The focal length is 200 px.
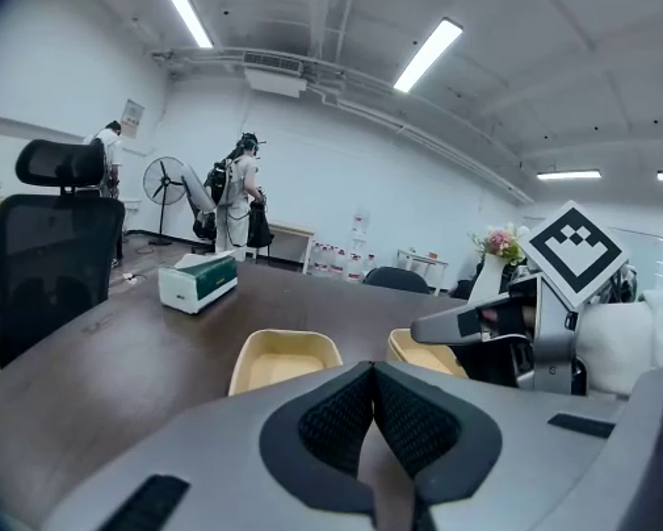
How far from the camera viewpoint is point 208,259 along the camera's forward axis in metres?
0.373

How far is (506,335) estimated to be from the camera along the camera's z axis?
10.8cm

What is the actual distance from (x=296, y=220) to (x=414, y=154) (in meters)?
2.448

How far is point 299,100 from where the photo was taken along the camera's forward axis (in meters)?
2.864

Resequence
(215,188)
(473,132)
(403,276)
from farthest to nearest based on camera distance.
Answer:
(473,132) > (215,188) > (403,276)

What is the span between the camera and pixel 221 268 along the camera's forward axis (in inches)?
15.64

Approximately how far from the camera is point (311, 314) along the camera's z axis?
0.426 meters

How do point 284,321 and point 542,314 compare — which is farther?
point 284,321

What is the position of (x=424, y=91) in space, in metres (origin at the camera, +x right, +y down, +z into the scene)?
(1.467, -3.029, 2.502)

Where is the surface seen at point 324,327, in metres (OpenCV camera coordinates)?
(-0.015, 0.123, 0.385)

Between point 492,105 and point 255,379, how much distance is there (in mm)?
4314

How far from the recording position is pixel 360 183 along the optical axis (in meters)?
3.213

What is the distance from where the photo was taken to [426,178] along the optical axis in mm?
3257

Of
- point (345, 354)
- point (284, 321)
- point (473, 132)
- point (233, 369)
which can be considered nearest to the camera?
point (233, 369)

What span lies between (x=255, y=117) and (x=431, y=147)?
3050 millimetres

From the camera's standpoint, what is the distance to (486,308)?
0.409 feet

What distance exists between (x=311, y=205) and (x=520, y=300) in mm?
3316

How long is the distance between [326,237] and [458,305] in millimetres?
2778

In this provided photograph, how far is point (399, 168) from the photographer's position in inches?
126.10

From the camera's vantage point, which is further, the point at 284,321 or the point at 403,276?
the point at 403,276

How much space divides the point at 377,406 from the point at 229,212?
1.936m

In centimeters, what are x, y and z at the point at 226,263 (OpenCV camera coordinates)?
(-22.9, -0.4, 42.0)

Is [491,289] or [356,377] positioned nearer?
[356,377]
